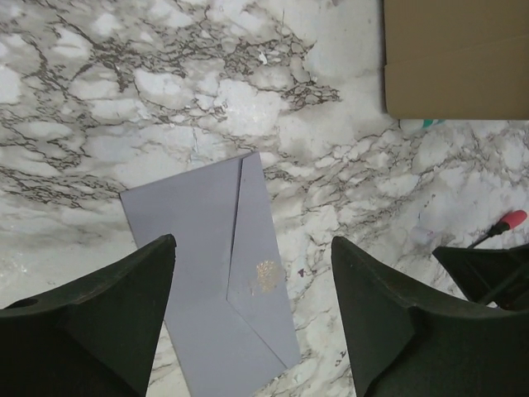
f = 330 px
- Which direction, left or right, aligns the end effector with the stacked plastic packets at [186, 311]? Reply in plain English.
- I'd need a view that shows the stacked plastic packets, and this one doesn't.
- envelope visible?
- yes
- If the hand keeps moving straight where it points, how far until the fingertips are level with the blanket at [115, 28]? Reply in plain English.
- I can't find the blanket in this picture.
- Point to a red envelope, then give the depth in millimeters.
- No red envelope in view, so I can't say.
